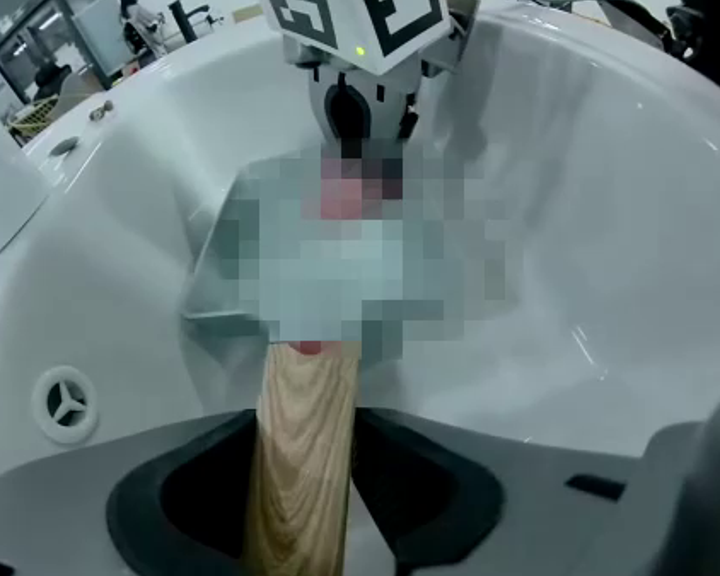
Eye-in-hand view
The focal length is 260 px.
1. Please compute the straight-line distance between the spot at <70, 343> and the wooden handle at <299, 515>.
10.4 centimetres
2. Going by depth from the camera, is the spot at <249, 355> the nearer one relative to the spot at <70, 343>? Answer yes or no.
No
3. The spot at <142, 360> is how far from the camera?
9.2 centimetres
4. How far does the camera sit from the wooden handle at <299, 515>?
6.5 centimetres
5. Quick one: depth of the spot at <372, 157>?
19.7 centimetres
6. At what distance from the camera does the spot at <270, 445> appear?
8.0 centimetres
